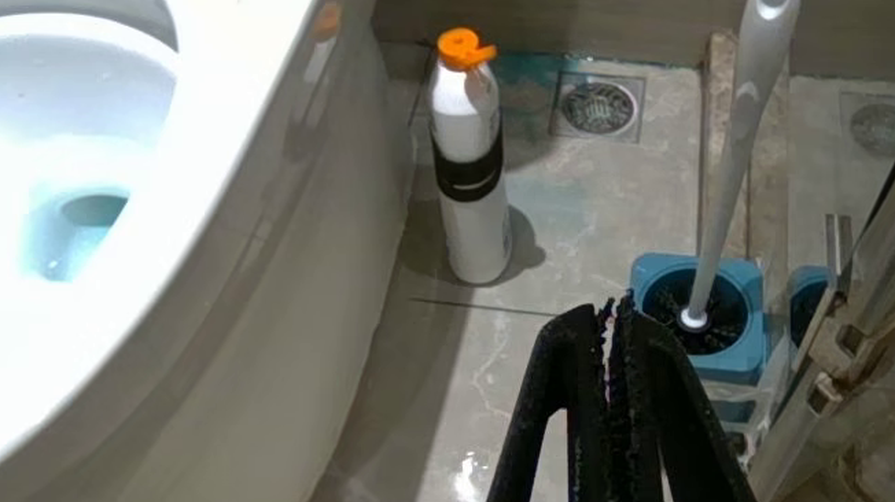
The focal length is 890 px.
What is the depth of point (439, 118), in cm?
69.8
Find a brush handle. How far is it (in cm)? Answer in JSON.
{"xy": [770, 6], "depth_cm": 43.6}
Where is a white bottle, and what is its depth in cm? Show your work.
Location: (466, 92)
Edges: (433, 159), (503, 153)
Size in the image = √((503 − 433)² + (159 − 153)²) = 70 px
Actual size ≈ 5.8 cm
Depth = focal length × actual size / size in the image = 890 × 5.8 / 70 = 73.7 cm
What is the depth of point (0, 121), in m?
0.61
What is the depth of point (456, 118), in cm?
69.5
